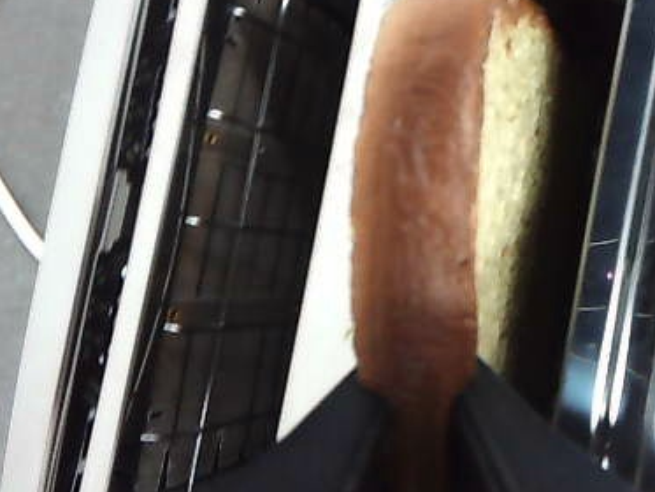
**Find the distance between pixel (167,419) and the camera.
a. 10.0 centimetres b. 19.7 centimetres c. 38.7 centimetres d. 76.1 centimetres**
b.

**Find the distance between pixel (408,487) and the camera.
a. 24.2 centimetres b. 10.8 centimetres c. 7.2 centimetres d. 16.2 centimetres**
b.

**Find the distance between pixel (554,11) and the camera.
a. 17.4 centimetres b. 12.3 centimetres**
a.

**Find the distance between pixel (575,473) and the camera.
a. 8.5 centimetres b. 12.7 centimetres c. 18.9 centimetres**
a.

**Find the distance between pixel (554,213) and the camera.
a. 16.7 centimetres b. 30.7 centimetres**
a.

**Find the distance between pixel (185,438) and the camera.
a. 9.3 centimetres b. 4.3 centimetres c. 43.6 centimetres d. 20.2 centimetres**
d.

